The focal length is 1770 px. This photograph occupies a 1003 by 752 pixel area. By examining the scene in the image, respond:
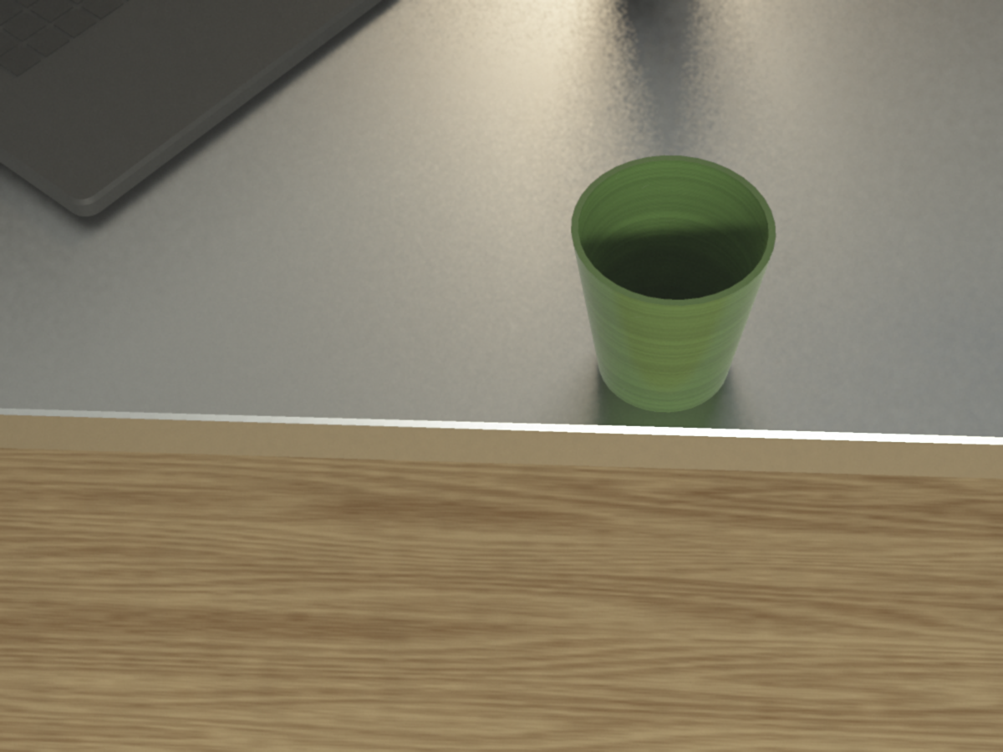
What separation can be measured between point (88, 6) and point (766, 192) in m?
0.374

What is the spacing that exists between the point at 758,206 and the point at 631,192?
5.7cm

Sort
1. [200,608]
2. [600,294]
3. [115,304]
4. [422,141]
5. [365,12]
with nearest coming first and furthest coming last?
[600,294] → [115,304] → [422,141] → [365,12] → [200,608]

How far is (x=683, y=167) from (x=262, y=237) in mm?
217

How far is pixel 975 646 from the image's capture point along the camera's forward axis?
5.540 feet

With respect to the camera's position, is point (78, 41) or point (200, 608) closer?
point (78, 41)

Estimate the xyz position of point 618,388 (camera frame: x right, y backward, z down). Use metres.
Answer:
(0.052, -0.781, 0.006)

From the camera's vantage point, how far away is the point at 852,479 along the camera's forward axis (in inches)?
71.30

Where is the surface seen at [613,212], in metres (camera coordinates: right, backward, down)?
(0.048, -0.764, -0.071)

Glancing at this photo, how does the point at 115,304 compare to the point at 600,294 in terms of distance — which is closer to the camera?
the point at 600,294

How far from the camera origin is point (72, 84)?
0.906m

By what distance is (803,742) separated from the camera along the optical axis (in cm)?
163.2

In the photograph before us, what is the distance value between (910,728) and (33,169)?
1.070 meters

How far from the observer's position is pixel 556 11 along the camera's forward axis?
949 mm

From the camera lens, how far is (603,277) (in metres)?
0.715

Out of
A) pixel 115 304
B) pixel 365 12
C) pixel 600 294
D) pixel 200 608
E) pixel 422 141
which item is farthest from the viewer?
pixel 200 608

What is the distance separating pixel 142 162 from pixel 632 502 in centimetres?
100.7

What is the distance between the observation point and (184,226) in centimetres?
85.9

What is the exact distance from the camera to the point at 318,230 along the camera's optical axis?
0.855 m

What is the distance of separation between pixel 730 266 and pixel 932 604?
103.2 cm

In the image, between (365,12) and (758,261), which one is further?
(365,12)

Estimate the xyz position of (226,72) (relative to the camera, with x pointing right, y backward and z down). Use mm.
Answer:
(-141, -909, -156)

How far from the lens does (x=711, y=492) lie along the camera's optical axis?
1805mm
